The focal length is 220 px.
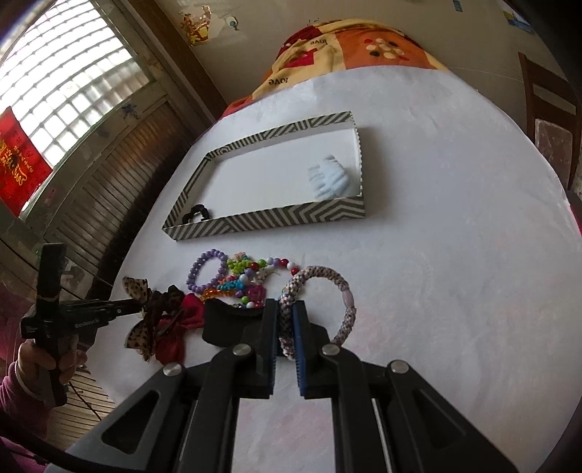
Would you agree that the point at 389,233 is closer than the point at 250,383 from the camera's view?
No

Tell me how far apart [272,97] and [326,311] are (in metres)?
0.512

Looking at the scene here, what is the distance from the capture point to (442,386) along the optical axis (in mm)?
119

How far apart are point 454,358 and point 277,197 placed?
29.6cm

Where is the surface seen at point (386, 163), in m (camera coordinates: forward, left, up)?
(0.272, -0.148, 0.119)

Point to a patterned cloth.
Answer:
(349, 47)

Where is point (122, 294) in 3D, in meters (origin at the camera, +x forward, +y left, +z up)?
(0.370, 0.329, -0.096)

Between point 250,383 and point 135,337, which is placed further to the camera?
point 135,337

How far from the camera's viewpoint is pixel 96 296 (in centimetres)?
43.9

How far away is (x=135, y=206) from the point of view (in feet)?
1.845

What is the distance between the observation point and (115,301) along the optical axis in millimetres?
228

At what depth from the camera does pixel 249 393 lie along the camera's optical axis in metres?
0.061

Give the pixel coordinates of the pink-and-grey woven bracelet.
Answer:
(327, 280)

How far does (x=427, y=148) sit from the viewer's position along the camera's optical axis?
10.11 inches

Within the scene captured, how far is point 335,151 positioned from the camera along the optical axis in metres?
0.327

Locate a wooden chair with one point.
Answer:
(549, 109)

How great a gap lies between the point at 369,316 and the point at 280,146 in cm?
35.1

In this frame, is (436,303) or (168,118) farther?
(168,118)

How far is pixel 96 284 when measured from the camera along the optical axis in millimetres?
441

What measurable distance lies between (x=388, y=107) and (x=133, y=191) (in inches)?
27.50
